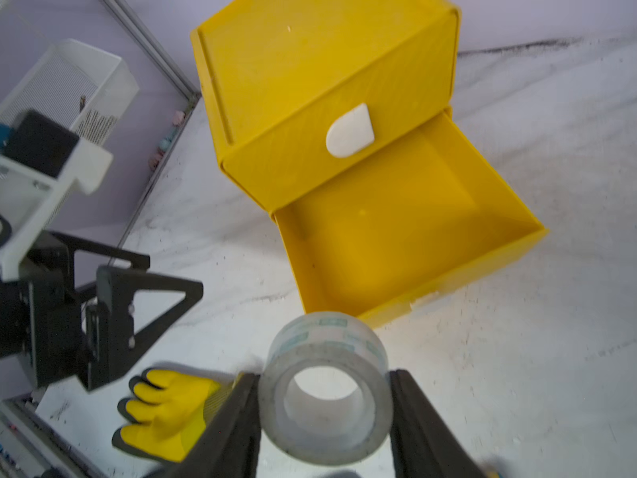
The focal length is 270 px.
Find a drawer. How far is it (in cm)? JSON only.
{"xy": [296, 62], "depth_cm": 21.1}
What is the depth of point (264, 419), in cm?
7.4
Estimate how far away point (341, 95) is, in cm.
18.6
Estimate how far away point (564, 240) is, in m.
0.295
